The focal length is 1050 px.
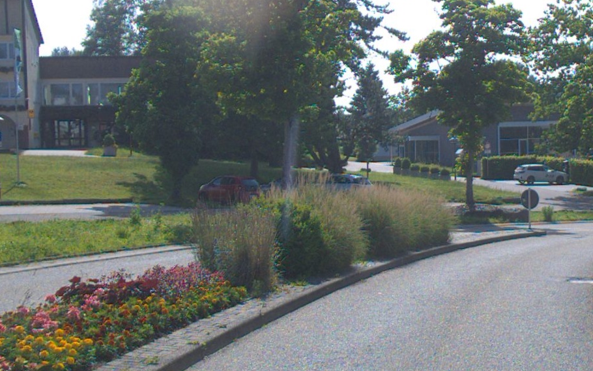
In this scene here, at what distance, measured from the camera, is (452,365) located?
8.68m

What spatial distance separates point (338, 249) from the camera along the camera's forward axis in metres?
15.6

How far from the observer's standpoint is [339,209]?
16.8m

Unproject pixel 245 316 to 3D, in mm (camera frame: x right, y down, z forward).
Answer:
(-522, 1281, 10961)

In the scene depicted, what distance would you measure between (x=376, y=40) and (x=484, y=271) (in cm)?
5391

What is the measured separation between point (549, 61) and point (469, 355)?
65.0 metres

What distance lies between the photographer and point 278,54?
96.3ft

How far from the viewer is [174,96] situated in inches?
2042

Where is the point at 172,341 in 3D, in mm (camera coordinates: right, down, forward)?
(-1060, 1282, 9230)

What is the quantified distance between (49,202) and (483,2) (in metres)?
21.7

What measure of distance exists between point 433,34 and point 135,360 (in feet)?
118

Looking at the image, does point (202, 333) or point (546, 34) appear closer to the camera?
point (202, 333)

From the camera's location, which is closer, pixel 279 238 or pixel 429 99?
pixel 279 238

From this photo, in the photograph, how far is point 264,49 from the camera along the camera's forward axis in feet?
96.7

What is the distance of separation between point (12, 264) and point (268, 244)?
6659 mm

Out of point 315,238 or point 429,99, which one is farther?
point 429,99

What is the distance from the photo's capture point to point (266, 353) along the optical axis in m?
9.38

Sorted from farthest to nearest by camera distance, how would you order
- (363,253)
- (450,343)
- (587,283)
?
(363,253) > (587,283) > (450,343)

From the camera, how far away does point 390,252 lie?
19.2 metres

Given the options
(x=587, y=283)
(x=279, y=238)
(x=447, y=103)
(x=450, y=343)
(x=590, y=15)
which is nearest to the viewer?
(x=450, y=343)

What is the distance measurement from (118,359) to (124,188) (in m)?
48.1

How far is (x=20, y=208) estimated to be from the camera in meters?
47.6

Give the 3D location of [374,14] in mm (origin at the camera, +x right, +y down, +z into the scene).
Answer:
(5516, -11487, 74056)
